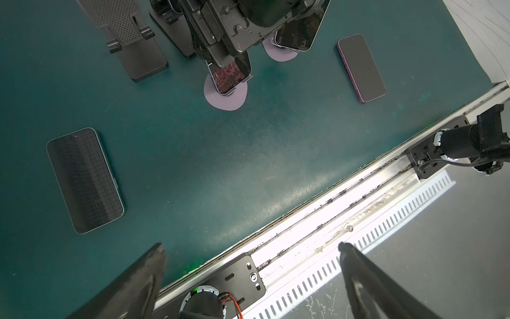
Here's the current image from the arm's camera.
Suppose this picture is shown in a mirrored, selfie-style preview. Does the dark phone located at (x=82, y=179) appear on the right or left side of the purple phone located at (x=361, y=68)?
right
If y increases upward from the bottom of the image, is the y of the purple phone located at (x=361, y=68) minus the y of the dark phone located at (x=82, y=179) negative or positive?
positive
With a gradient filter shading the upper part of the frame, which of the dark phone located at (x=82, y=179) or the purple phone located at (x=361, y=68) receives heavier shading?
the purple phone
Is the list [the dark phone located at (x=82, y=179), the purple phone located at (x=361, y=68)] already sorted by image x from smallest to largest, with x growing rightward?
yes
